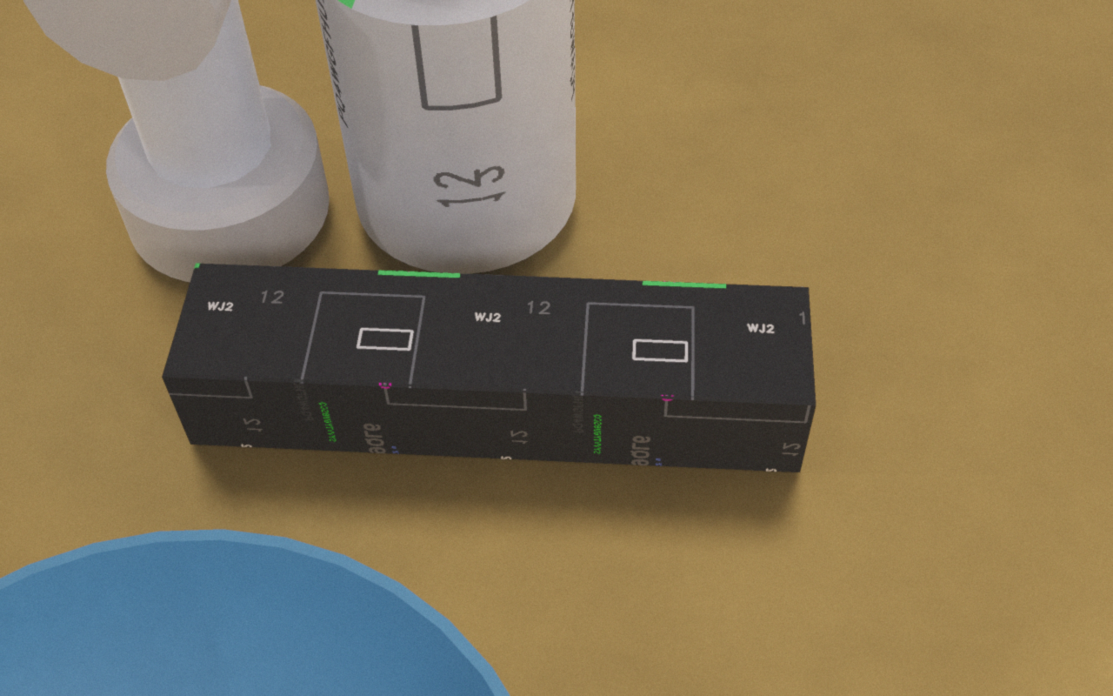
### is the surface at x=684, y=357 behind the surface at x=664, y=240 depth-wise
no

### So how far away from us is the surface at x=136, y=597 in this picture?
0.342 meters

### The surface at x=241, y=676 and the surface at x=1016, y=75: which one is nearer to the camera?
the surface at x=241, y=676

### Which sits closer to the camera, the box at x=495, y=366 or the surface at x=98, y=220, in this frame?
the box at x=495, y=366

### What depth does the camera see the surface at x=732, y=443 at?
0.399 meters

